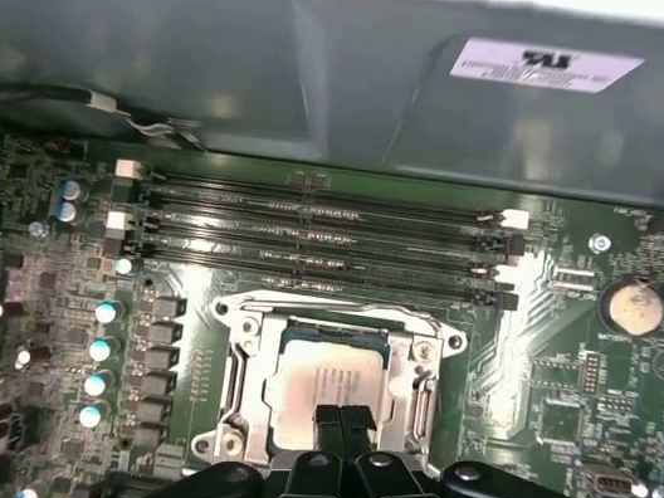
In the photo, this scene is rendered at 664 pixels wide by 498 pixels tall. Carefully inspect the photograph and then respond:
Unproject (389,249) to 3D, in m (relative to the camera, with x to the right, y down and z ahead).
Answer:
(0.023, 0.000, 0.203)

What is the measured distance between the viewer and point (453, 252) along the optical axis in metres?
0.202

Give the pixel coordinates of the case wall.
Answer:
(287, 43)

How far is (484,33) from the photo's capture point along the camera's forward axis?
0.272 ft

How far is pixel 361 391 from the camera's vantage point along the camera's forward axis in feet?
0.639

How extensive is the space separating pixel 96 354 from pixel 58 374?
2.4 cm

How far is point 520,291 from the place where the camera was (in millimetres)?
205

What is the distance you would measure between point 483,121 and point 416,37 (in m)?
0.051

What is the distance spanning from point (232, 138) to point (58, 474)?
0.156 metres

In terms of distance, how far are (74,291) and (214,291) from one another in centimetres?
6.0

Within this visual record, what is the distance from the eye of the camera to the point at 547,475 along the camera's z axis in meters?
0.202

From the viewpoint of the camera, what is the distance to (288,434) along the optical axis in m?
0.195

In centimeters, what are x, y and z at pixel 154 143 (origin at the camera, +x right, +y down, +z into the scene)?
(-7.4, -4.4, 20.3)

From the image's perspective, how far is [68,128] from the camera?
0.196m

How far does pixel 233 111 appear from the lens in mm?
154

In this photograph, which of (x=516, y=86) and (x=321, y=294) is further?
(x=321, y=294)

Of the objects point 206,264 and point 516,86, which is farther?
point 206,264

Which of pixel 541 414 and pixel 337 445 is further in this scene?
pixel 541 414
